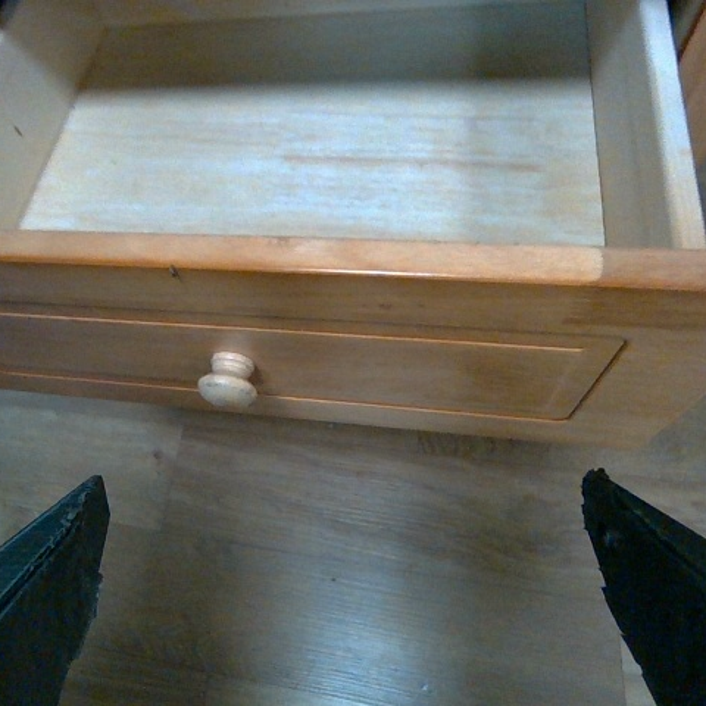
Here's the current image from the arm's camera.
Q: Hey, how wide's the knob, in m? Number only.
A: 0.020
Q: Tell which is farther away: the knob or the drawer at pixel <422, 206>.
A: drawer
